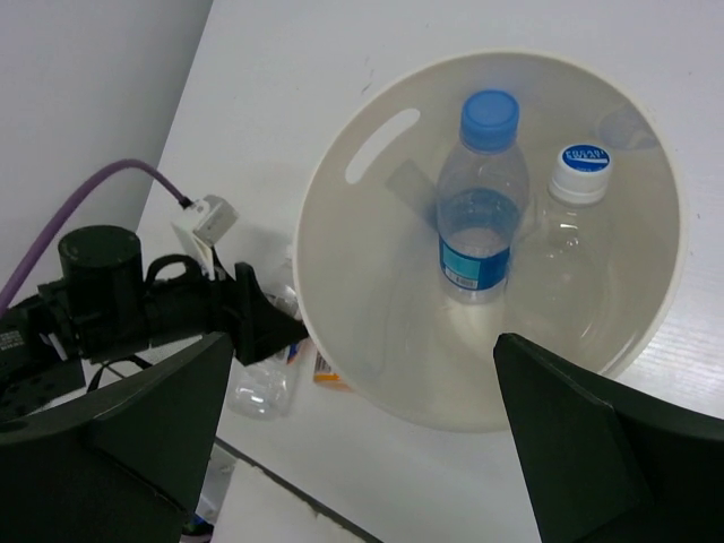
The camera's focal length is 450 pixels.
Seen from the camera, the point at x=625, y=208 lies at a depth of 9 inches.
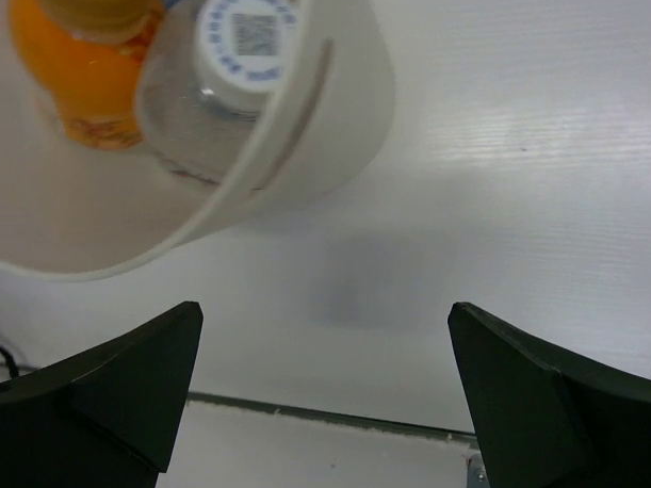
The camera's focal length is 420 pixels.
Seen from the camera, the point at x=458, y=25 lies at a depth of 12 inches.
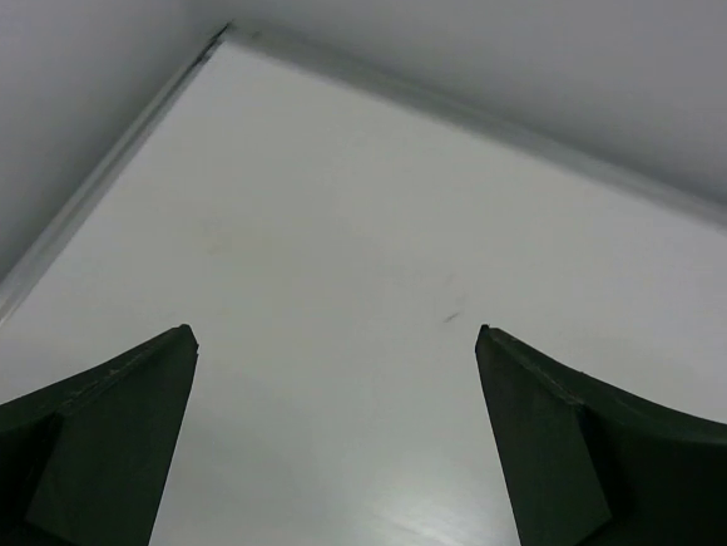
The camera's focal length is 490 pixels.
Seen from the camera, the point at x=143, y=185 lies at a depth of 19 inches.
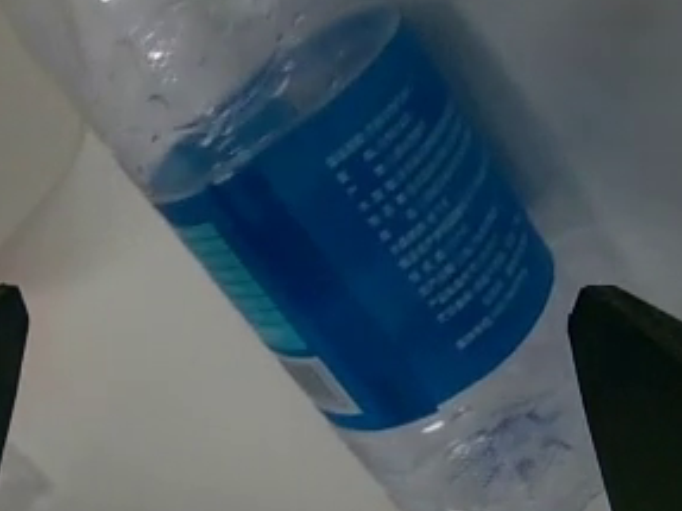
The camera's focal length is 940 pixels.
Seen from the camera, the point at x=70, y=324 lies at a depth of 14 inches.
